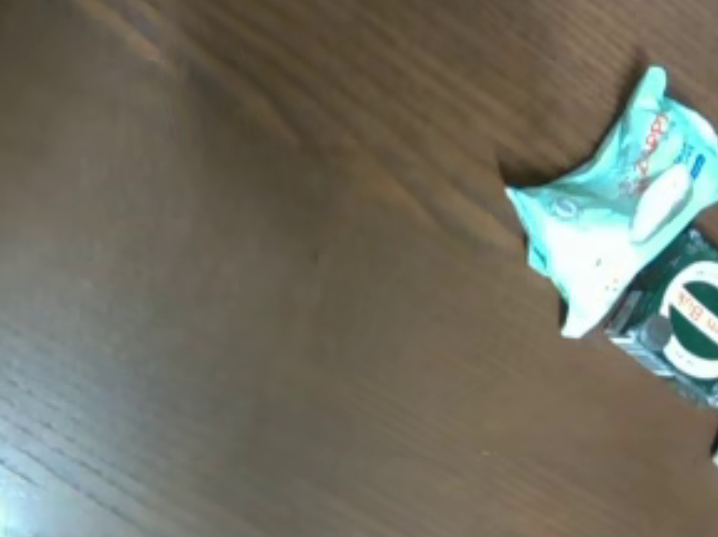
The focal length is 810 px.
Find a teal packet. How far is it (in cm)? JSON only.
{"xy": [607, 215], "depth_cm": 36.3}
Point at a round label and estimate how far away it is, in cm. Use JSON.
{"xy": [706, 304], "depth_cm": 38.2}
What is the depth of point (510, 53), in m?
0.39
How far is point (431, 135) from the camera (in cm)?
37.7
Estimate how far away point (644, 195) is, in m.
0.37
